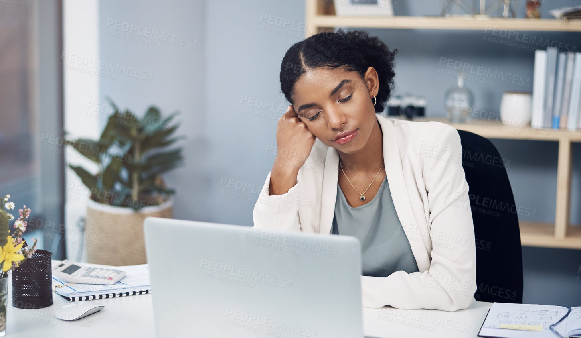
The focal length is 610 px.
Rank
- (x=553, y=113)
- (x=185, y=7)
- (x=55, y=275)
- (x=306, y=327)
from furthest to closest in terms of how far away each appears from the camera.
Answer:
(x=185, y=7)
(x=553, y=113)
(x=55, y=275)
(x=306, y=327)

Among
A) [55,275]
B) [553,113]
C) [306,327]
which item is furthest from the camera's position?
[553,113]

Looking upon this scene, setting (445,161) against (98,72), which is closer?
(445,161)

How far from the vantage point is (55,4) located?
319 cm

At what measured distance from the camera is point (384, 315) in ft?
4.11

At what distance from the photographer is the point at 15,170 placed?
2.98 m

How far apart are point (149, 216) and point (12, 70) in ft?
3.17

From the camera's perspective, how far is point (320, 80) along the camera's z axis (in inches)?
59.7

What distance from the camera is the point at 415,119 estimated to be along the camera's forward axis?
2.51 meters

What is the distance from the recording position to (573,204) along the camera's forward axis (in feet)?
8.66

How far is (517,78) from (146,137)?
5.57 feet

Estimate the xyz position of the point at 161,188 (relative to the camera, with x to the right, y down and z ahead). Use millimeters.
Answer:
(-618, 92, 2906)

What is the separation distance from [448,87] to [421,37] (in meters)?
0.25

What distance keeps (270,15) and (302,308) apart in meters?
2.23

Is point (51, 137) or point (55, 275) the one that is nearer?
point (55, 275)

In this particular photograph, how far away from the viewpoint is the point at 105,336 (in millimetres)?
1122

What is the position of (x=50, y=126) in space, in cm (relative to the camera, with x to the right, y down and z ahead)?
(-127, -23, 321)

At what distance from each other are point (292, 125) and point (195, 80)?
1.53 m

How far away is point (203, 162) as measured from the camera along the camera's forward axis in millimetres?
3106

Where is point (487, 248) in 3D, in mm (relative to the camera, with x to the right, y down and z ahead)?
(515, 207, 1576)

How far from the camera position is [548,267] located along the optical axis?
2683mm

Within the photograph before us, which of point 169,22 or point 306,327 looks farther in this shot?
point 169,22

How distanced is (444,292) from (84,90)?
250 cm
